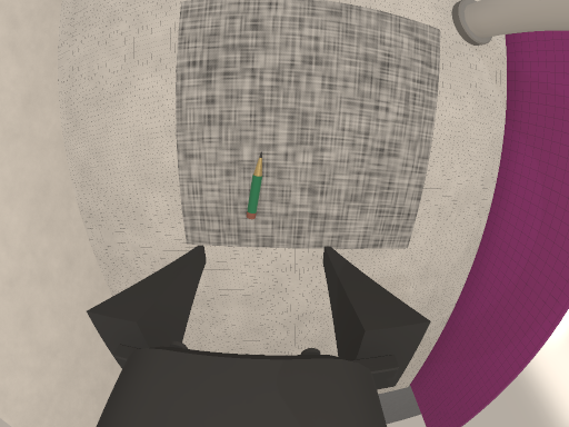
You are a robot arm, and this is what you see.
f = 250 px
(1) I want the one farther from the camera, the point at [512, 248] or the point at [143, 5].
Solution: Of the point at [512, 248] and the point at [143, 5], the more remote from the camera is the point at [512, 248].
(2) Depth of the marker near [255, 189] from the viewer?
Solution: From the viewpoint of this photo, the marker near [255, 189] is 37.7cm away.
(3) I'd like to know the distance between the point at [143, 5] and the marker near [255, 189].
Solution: Measured point to point, the point at [143, 5] and the marker near [255, 189] are 36.3cm apart.
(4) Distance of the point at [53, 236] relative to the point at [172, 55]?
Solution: The distance separating the point at [172, 55] and the point at [53, 236] is roughly 49.8cm.
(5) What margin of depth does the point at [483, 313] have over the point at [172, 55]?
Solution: The depth of the point at [483, 313] minus the depth of the point at [172, 55] comes out to 13.7cm.
